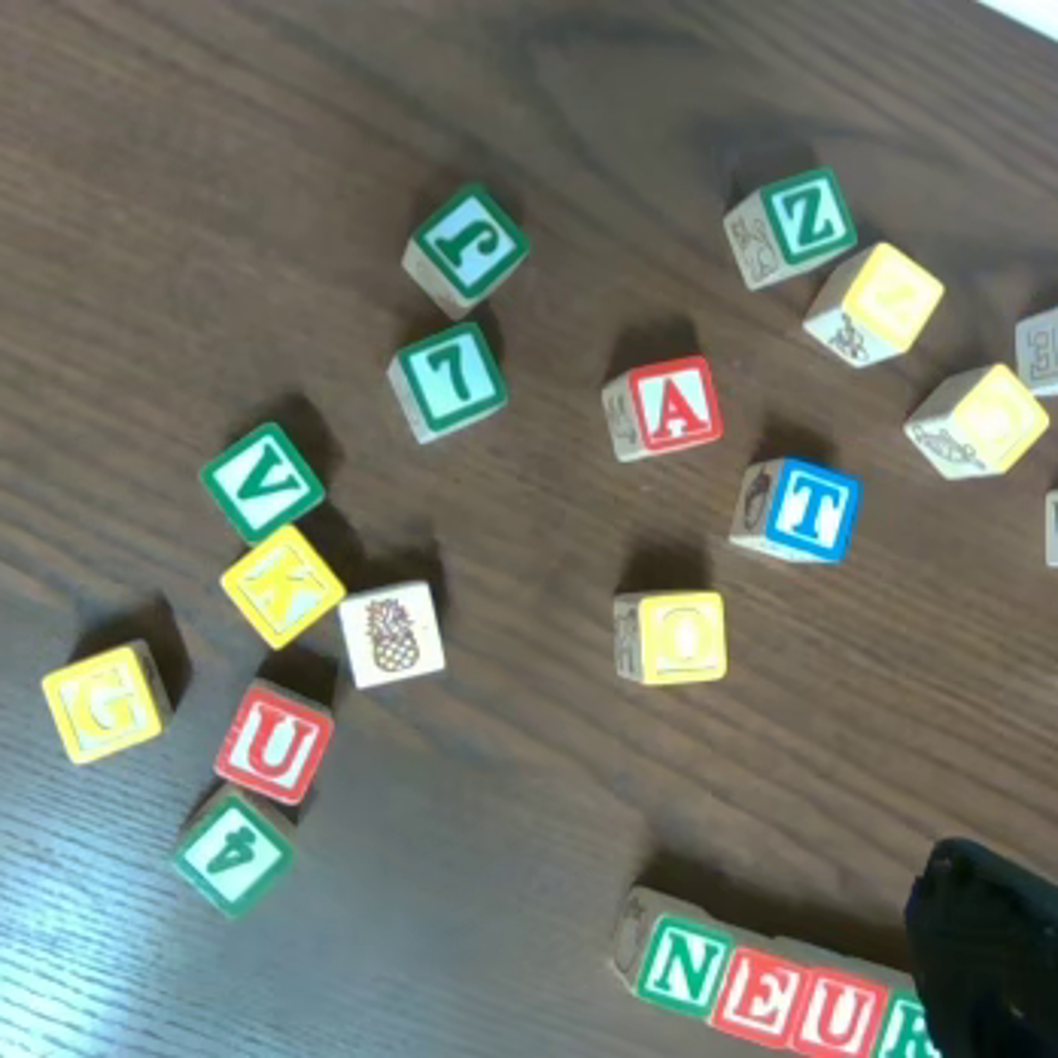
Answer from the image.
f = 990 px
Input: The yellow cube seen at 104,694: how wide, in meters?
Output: 0.035 meters.
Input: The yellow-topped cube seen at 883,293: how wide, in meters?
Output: 0.038 meters.
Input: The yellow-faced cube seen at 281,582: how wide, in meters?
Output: 0.029 meters.
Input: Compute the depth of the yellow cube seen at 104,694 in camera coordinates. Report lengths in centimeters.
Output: 31.2 centimeters.
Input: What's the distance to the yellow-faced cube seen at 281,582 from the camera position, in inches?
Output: 12.6 inches.
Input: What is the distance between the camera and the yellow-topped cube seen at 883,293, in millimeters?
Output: 350 millimeters.
